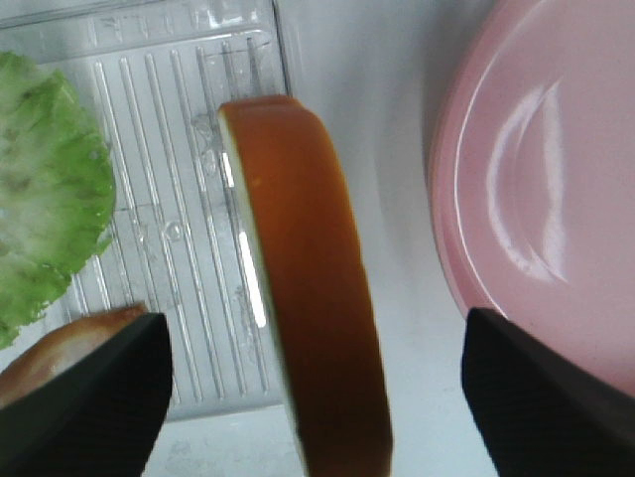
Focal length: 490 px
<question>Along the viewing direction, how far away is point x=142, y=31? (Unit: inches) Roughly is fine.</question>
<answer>8</answer>
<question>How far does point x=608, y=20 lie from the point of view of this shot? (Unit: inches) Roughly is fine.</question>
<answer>8</answer>
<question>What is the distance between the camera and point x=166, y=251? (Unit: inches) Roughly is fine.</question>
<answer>9</answer>
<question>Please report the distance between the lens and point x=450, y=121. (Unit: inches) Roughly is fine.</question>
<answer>8</answer>
